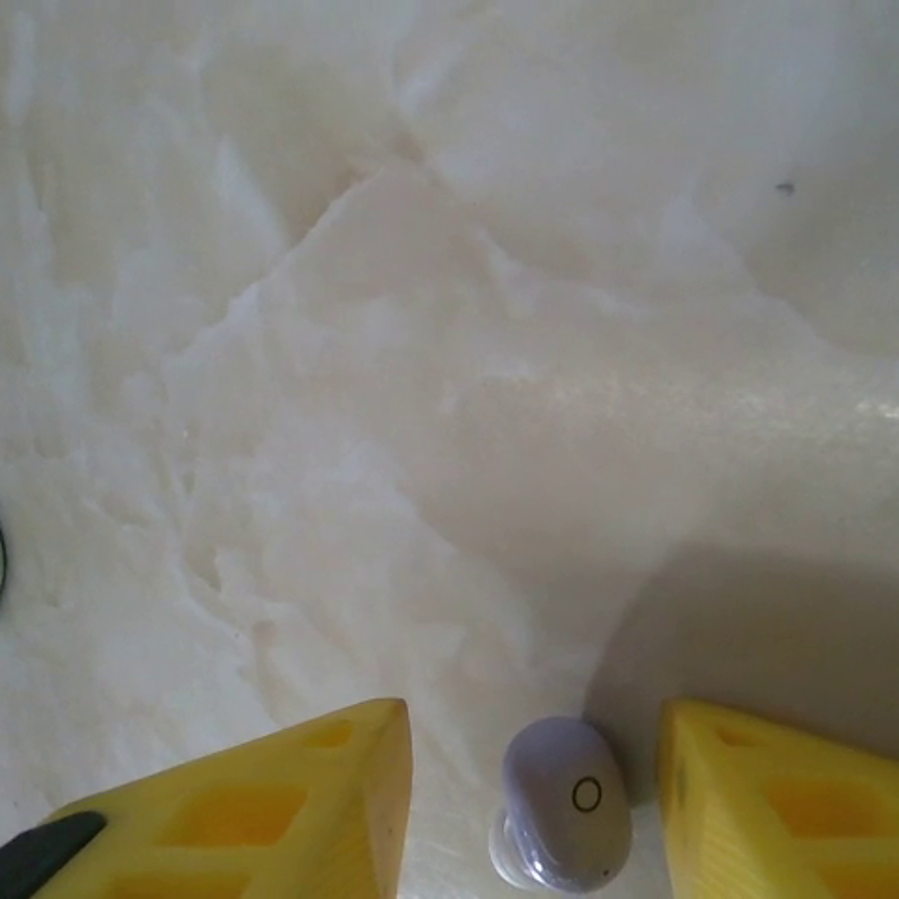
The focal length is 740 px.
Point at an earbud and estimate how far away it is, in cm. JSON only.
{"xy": [562, 828], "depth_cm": 8.9}
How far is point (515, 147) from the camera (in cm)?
9.3
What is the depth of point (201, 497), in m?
0.15
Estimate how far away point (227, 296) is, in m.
0.13
